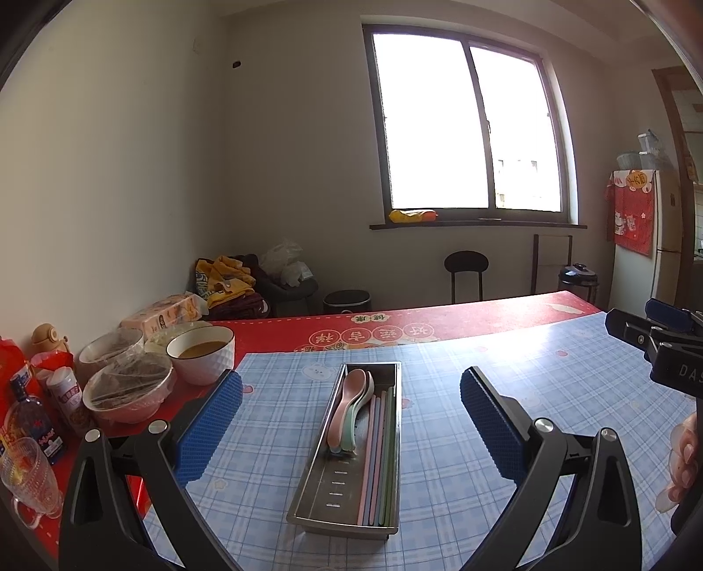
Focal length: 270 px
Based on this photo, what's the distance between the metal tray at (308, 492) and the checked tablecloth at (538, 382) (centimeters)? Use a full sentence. Measured point to point, the metal tray at (308, 492) and the checked tablecloth at (538, 382) are 38.6 centimeters apart.
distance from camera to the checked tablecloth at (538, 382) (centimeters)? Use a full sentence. Looking through the camera, the checked tablecloth at (538, 382) is about 35.4 centimeters away.
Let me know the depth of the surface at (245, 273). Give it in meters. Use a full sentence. In this image, the depth of the surface at (245, 273) is roughly 1.084 meters.
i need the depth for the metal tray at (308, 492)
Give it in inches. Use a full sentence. The range from the camera to the metal tray at (308, 492) is 8.4 inches.
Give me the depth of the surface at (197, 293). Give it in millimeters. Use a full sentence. The surface at (197, 293) appears at a camera distance of 1002 millimeters.
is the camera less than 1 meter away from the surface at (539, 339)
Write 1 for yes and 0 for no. 1
